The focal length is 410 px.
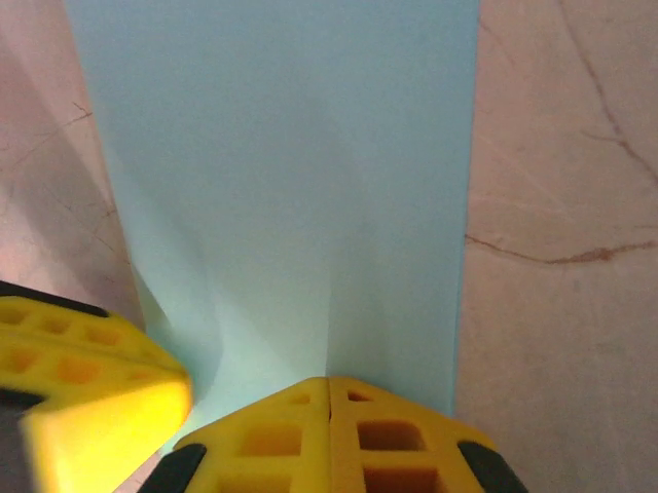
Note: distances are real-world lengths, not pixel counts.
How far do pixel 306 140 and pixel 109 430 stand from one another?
82 mm

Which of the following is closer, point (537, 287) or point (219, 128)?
point (537, 287)

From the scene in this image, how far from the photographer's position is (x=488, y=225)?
6.2 centimetres

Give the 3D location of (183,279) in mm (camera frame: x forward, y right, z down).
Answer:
(113, -39, 9)

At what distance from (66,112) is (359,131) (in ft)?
0.321

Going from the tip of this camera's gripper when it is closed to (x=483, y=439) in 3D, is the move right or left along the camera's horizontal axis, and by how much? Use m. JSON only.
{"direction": "right", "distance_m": 0.024}

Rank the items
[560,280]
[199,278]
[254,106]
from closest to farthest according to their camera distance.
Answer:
[560,280] → [254,106] → [199,278]

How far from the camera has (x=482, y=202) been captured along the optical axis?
6.2 cm

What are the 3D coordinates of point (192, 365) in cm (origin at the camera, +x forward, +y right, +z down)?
(12.4, -4.1, 3.6)

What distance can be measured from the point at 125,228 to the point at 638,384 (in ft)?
0.410

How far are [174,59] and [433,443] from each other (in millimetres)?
91

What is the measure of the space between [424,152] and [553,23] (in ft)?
0.076

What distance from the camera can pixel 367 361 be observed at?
85mm

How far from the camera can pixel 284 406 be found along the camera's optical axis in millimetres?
76

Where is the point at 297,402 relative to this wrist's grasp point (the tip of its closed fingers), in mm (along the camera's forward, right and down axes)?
(-13, -7, -4)

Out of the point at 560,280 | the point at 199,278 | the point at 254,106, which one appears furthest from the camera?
the point at 199,278

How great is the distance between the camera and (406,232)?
0.071 m

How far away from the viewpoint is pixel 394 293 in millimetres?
76

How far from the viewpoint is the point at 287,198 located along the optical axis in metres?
0.083

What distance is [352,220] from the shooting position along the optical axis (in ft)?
0.249

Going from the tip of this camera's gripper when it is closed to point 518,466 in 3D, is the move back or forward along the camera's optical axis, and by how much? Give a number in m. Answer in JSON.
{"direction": "back", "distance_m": 0.020}

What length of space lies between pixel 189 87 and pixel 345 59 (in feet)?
0.130

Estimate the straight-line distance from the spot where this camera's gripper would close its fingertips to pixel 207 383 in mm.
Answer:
49

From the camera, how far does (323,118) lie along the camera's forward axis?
0.237ft

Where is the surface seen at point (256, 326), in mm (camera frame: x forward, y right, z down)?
(102, -17, 20)

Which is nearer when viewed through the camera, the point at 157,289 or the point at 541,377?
the point at 541,377
